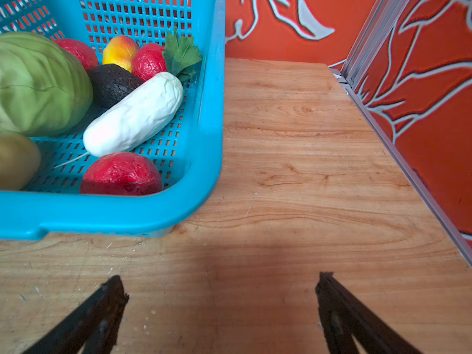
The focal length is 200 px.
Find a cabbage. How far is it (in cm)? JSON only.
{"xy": [19, 83], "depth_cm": 16.1}
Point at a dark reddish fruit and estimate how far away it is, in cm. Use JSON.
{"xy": [124, 173], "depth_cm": 14.2}
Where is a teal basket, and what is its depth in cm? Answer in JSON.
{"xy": [35, 211], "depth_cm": 7.1}
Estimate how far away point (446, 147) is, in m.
0.271
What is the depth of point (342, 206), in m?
0.208
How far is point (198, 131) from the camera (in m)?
0.102
